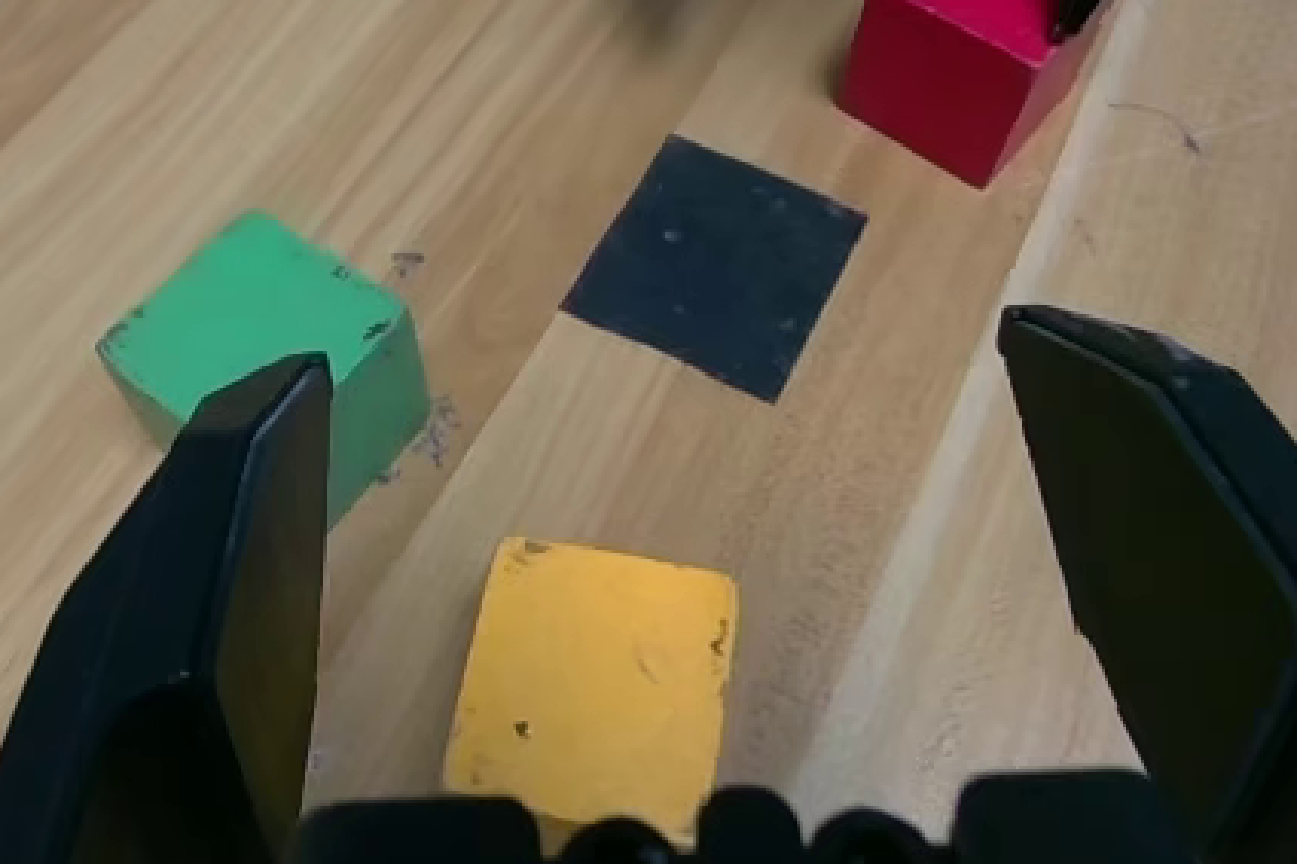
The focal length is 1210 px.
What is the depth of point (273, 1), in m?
0.311
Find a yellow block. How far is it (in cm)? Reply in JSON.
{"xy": [599, 660], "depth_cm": 18.0}
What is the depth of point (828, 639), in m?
0.221
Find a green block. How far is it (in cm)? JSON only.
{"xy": [260, 300], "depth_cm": 21.3}
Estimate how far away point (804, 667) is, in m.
0.219
